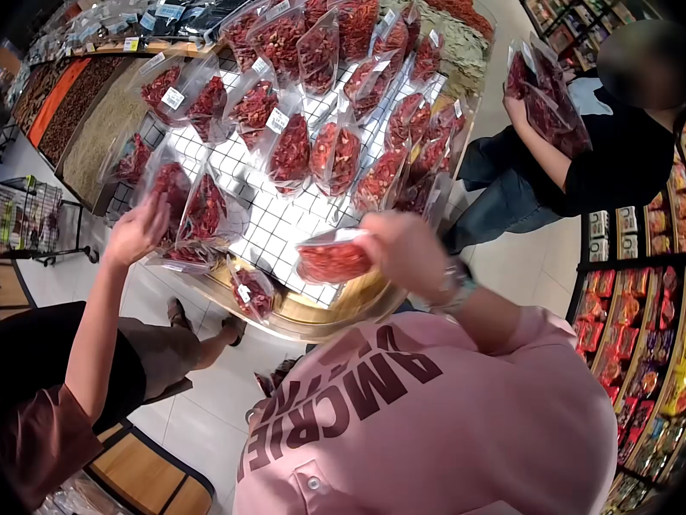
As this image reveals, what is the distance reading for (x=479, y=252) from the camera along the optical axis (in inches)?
59.15

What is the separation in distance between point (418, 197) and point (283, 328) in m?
0.45

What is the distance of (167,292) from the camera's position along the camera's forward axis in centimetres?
123.5

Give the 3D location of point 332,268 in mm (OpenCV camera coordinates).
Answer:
(-13, 14, 331)

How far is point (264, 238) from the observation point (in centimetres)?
57.1

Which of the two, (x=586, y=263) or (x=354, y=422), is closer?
(x=354, y=422)

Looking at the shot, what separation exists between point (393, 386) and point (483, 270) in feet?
5.27

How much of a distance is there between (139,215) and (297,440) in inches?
14.97

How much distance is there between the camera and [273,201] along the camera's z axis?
0.58 meters

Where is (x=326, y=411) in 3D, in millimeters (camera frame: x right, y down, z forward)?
(-15, 146, 221)

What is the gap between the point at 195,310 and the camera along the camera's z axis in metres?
1.27

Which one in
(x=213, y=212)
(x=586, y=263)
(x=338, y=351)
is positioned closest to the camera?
(x=338, y=351)

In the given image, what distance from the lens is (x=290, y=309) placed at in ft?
2.13

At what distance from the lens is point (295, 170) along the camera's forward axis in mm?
409

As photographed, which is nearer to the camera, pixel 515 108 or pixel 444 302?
pixel 444 302

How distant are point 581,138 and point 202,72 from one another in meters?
0.90

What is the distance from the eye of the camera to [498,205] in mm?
829

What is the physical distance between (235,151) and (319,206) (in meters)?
0.24

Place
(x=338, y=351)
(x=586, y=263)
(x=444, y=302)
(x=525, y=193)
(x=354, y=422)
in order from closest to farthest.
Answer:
(x=354, y=422) < (x=444, y=302) < (x=338, y=351) < (x=525, y=193) < (x=586, y=263)

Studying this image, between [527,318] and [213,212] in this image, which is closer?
[527,318]

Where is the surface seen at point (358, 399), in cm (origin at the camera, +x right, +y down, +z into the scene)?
(1.4, 12.7, 21.3)

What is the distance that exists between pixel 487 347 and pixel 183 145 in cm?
72.7

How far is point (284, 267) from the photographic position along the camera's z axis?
1.867ft
